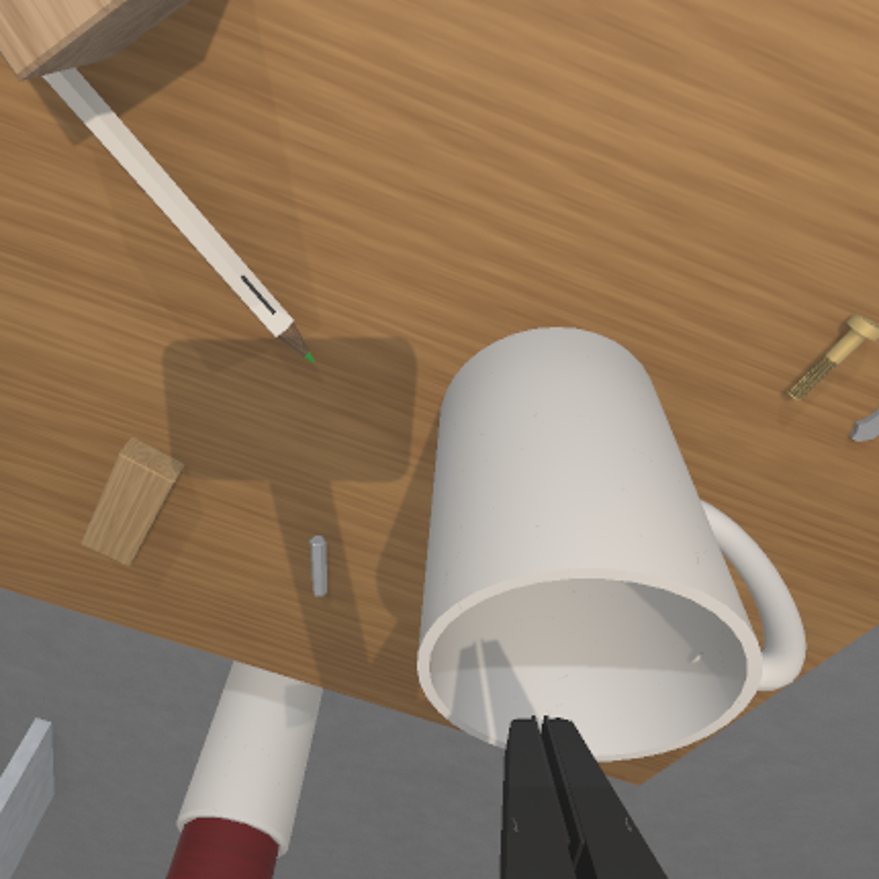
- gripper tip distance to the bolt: 6 in
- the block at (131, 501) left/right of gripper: left
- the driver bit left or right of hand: left
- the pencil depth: 8 in
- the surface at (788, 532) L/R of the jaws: right
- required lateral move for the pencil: left
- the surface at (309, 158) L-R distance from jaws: 2 in to the left
